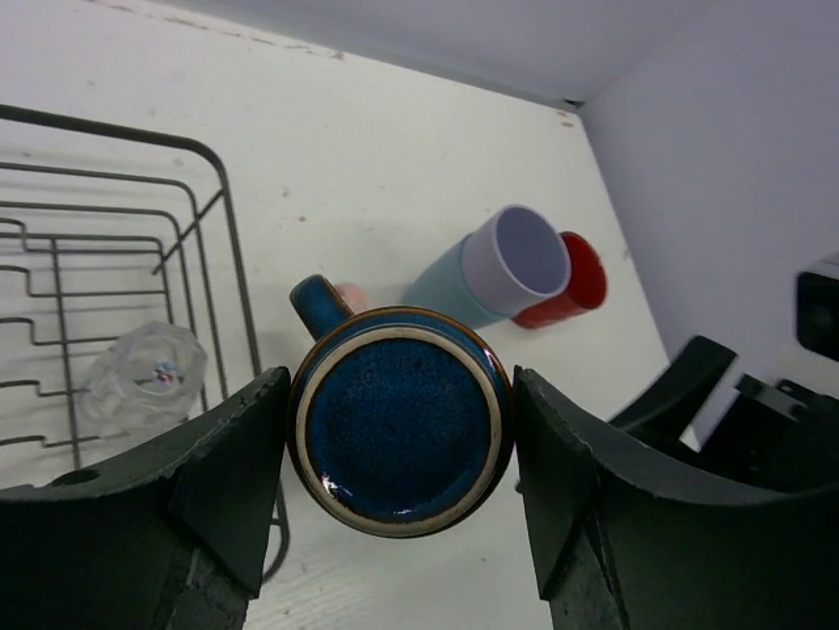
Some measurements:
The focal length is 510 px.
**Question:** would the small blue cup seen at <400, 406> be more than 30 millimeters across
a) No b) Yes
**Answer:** b

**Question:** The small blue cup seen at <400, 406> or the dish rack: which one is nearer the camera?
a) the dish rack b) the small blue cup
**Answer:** b

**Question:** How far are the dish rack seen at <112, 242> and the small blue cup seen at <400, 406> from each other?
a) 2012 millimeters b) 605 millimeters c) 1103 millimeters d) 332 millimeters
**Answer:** d

